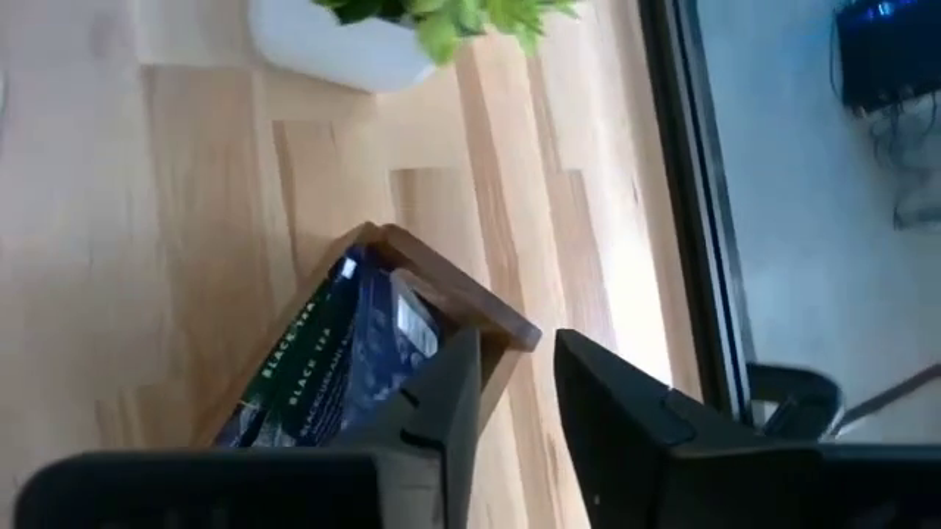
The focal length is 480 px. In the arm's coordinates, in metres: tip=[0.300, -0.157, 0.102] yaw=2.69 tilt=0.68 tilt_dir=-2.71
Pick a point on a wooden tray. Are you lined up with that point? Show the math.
Wooden tray: at (465, 303)
Where the gripper would land if lowered straight down: (386, 341)
Gap right in the picture ≈ 0.005 m
Gap up in the picture ≈ 0.013 m
Picture right, in the arm's axes = (cos(yaw), sin(yaw)) = (cos(2.69), sin(2.69)) = (-0.900, 0.436)
Picture up, in the arm's axes = (-sin(yaw), cos(yaw)) = (-0.436, -0.900)
Move = gap right × picture right + gap up × picture up = 0.005 × (-0.900, 0.436) + 0.013 × (-0.436, -0.900) = (-0.010, -0.010) m
New position = tip + move = (0.300, -0.157) + (-0.010, -0.010) = (0.290, -0.167) m
Length of the move = √((-0.010)² + (-0.010)²) = 0.014 m
Lined up (within 0.02 m)? 0.014 < 0.02, so yes
